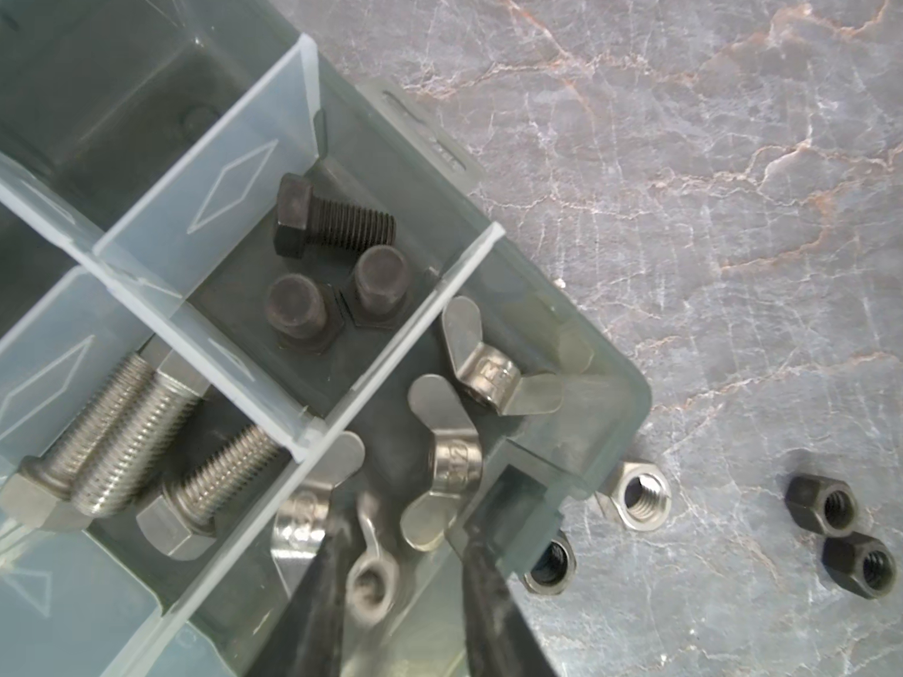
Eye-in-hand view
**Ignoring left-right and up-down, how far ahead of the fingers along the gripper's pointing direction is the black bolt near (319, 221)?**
6.9 cm.

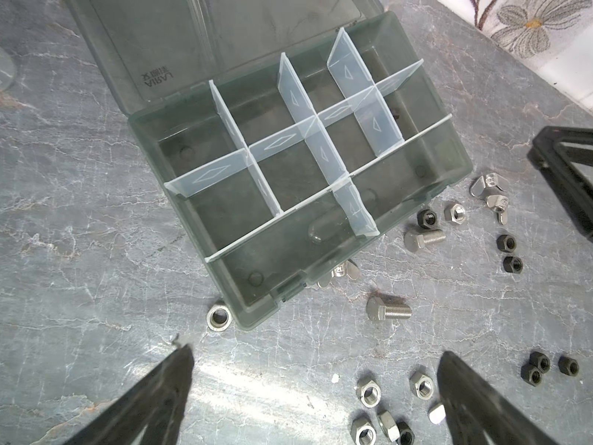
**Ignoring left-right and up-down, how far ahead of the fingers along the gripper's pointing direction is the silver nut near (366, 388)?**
10.8 cm.

